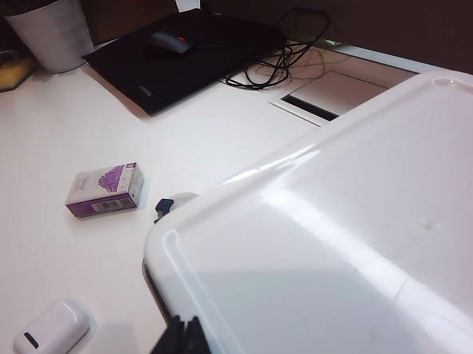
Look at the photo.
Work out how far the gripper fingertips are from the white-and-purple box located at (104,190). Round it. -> ~33 centimetres
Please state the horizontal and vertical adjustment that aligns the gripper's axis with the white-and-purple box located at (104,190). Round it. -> 13 centimetres left; 13 centimetres down
